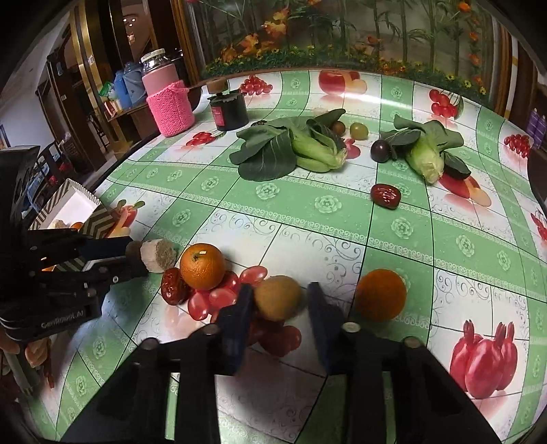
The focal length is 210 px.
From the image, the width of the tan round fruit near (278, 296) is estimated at 2.6cm.
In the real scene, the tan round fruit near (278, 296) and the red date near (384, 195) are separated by 12.0cm, point to point.
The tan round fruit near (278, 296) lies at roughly 10.8cm from the camera.
